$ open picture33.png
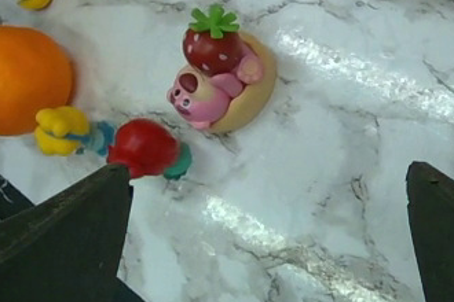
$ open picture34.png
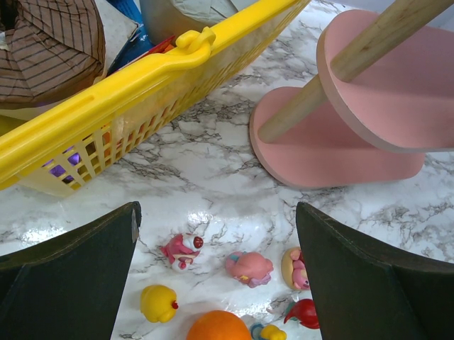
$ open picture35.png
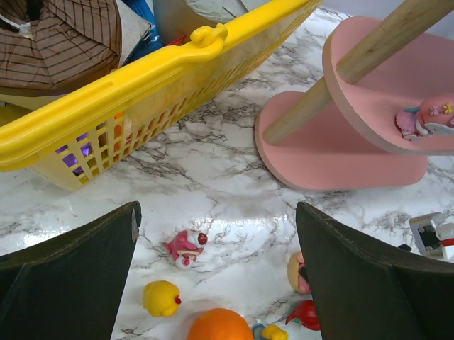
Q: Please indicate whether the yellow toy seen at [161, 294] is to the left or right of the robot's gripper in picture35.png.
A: left
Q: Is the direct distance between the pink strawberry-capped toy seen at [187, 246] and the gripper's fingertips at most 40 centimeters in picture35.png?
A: yes
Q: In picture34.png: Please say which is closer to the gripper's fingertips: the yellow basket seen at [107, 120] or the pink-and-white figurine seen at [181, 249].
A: the yellow basket
